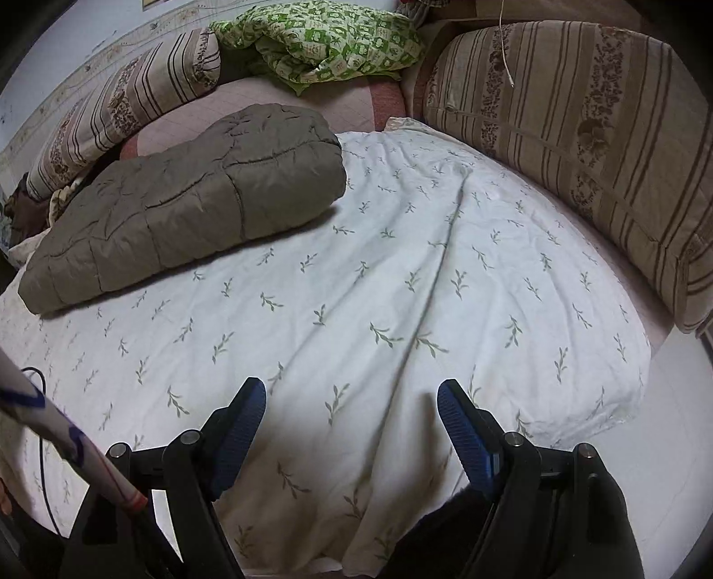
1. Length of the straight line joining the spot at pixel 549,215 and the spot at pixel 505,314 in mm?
They're about 213 mm apart.
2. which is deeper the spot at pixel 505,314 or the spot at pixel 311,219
The spot at pixel 311,219 is more distant.
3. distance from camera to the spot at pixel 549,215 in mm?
Its depth is about 287 mm.
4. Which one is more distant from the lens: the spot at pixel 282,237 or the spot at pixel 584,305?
The spot at pixel 282,237 is further away.
